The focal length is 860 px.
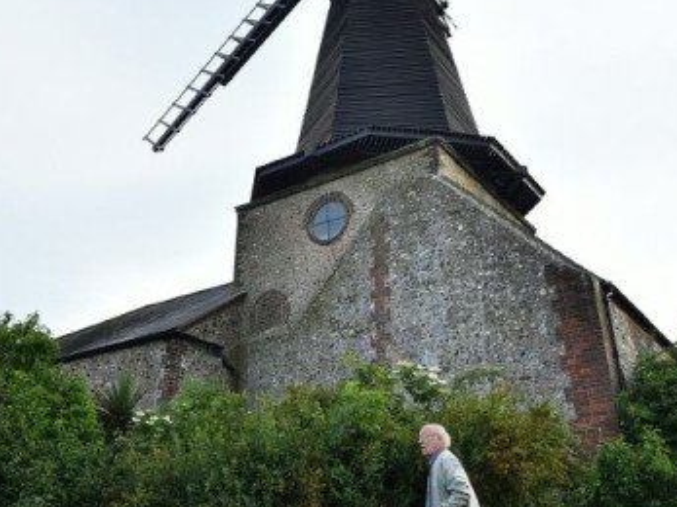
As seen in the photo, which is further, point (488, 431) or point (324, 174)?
point (324, 174)

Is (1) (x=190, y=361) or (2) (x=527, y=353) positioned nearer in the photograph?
(2) (x=527, y=353)

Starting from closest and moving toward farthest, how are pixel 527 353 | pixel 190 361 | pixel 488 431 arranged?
pixel 488 431
pixel 527 353
pixel 190 361

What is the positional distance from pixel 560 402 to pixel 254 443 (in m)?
6.04

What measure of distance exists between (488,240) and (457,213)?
922 millimetres

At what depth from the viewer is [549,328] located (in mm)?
13974

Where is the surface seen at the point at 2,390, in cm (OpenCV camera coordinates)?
(-473, 193, 1216)

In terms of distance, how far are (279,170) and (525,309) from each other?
7.80 m

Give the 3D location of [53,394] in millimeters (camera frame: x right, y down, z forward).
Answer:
(-4651, 2297, 14103)

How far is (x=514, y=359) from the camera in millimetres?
14148

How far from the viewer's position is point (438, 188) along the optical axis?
53.9 ft

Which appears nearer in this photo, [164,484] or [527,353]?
[164,484]

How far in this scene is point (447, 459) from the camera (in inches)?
261

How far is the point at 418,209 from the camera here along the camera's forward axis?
1651 centimetres

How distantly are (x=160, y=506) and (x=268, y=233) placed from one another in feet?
36.1

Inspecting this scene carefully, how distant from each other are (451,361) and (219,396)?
186 inches

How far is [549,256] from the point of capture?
14450mm

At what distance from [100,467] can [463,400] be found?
4.89m

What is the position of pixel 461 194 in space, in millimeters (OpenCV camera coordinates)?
(2300, -1126, 16085)

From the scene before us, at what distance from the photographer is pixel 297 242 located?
63.7 feet

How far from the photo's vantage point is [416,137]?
1891 centimetres

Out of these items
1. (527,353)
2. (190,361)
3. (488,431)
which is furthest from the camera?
(190,361)

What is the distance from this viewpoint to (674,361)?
14.9 metres
